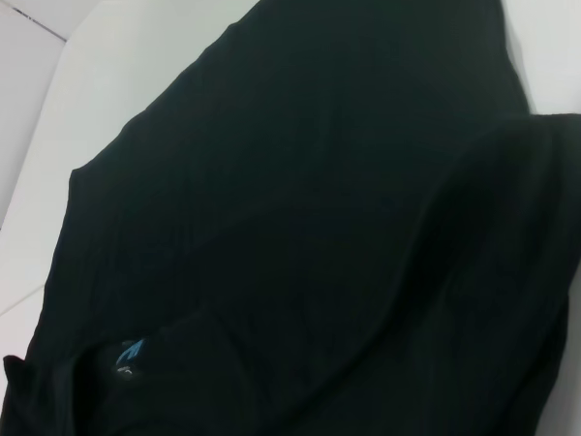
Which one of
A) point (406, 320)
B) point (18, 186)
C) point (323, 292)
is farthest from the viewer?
point (18, 186)

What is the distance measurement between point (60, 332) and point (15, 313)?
18.0 centimetres

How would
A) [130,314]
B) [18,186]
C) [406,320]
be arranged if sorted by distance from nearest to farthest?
[406,320]
[130,314]
[18,186]

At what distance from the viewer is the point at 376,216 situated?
0.300 meters

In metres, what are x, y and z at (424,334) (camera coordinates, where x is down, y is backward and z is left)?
(0.049, -0.246, -0.056)

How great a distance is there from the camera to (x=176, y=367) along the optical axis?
0.375 meters

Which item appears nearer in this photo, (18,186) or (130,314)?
(130,314)

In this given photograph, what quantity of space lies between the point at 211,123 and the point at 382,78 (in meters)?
0.187

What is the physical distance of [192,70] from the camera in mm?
568

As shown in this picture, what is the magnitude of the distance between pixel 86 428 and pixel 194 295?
0.133m

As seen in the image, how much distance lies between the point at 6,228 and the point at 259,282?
0.655 meters

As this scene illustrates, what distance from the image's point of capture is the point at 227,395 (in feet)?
1.075

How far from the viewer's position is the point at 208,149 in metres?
0.472

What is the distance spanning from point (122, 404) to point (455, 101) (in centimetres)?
29.4

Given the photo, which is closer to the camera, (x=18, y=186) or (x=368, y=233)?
(x=368, y=233)

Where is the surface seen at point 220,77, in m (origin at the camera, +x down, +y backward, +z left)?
(-0.123, -0.511, 0.061)

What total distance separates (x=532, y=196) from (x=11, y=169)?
2.921 feet

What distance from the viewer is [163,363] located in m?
0.388

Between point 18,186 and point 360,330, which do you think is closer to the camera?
point 360,330

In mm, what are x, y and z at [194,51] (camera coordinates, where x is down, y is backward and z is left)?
(-165, -588, 96)

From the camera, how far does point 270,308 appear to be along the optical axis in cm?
33.0

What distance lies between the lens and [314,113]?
14.91 inches

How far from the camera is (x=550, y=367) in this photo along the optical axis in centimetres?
20.9
